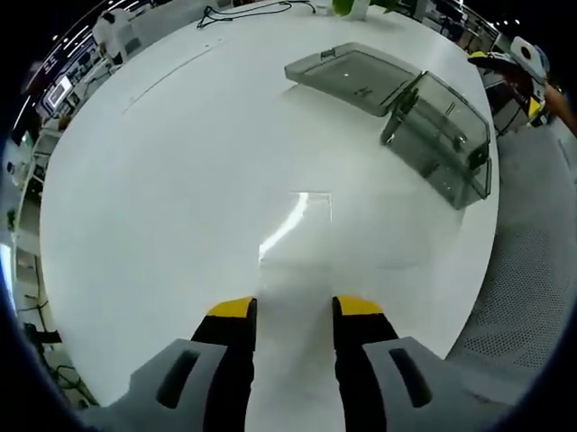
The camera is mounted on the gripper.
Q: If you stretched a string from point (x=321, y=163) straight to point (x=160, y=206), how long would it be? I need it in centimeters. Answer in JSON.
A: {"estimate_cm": 15.0}
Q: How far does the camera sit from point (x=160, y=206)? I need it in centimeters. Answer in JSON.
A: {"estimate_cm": 14.5}
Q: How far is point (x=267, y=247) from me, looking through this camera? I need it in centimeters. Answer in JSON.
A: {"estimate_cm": 13.4}
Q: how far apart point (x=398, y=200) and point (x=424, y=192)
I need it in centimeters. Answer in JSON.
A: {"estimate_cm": 3.5}
